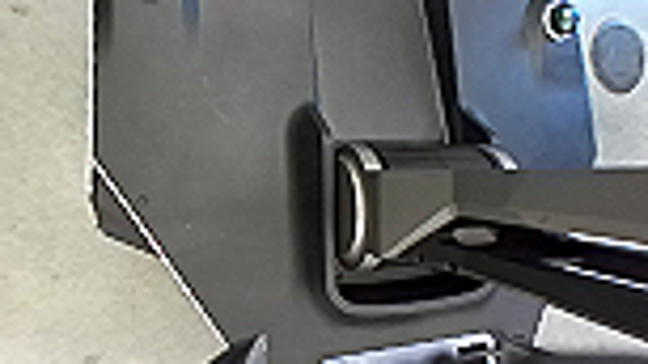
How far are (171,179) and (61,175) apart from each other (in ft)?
1.198

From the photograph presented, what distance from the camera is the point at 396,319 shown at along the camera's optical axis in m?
0.425

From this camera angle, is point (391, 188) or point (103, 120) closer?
point (391, 188)

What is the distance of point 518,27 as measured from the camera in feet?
1.762

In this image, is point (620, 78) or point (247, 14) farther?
point (620, 78)

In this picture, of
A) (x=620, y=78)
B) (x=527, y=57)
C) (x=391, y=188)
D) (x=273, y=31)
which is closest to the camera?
(x=391, y=188)

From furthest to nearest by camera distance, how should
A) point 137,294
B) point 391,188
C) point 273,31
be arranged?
point 137,294
point 273,31
point 391,188

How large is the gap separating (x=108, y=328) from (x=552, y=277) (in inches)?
26.80

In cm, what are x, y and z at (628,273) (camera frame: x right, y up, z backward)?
(17.7, -5.3, -22.6)

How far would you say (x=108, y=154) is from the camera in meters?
0.362

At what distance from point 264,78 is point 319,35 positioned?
0.116 metres

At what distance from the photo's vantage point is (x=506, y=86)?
0.521 m

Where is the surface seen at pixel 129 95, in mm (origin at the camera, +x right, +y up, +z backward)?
(-191, 85, -372)

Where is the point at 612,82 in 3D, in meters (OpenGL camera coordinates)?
(0.751, 0.260, -1.014)

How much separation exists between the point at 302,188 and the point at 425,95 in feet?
0.742

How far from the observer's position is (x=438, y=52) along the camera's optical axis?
0.520 m

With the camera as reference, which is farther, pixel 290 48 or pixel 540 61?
pixel 540 61

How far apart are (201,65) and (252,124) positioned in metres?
0.080

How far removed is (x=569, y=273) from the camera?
201 millimetres

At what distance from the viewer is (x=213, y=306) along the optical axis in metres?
0.372

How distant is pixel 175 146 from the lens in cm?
38.1

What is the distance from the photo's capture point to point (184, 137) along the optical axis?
0.384 meters

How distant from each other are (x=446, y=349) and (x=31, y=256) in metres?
0.639
